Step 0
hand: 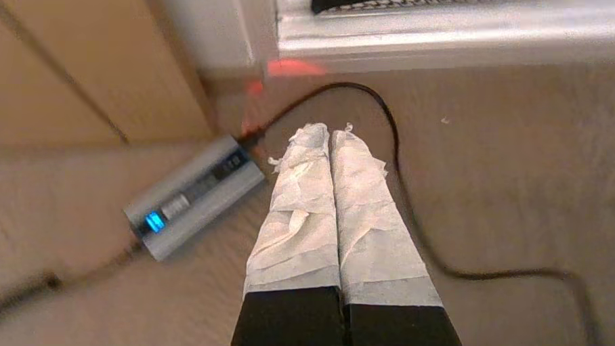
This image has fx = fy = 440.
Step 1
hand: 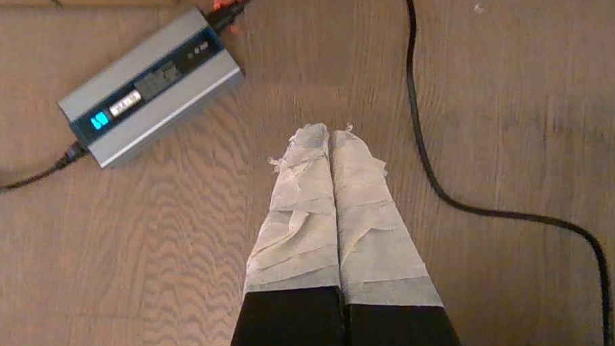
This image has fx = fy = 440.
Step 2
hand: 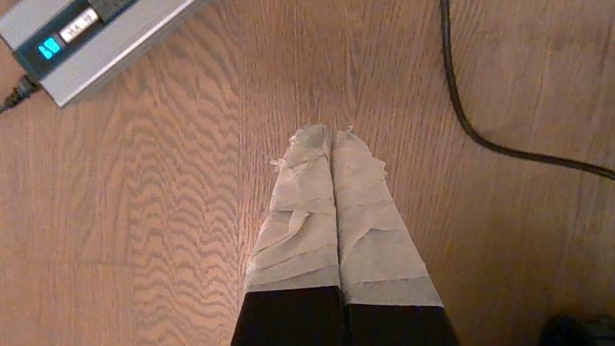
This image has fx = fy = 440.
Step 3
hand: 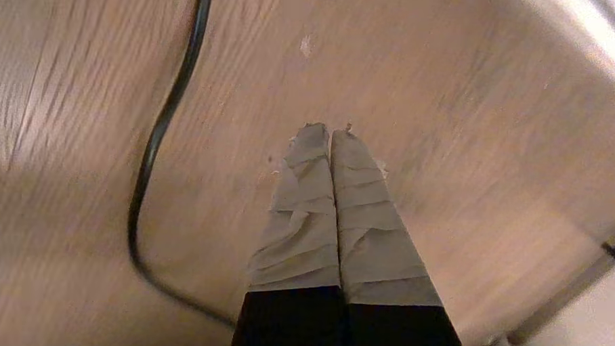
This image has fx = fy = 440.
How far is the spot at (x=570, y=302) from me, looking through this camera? 207.6 cm
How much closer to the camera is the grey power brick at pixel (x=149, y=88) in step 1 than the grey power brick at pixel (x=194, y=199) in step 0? 16.0 cm
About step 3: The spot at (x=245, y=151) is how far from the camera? 39.1 cm
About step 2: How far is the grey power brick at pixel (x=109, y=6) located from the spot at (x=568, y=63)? 49.1 cm
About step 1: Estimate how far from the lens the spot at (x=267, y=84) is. 59.8 cm
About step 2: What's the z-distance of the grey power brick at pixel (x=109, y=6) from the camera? 41.4 cm
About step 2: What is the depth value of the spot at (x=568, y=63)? 49.9 cm
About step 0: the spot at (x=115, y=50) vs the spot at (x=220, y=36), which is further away the spot at (x=220, y=36)
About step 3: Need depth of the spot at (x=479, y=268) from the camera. 114.8 cm
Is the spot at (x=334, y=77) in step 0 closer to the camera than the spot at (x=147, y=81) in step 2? no
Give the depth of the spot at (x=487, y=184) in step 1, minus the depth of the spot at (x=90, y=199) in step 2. 8.8 cm
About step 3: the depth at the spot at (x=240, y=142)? 38.0 cm
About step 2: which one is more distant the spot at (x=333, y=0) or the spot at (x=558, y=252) the spot at (x=558, y=252)
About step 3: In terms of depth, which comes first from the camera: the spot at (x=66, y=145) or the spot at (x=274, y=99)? the spot at (x=66, y=145)
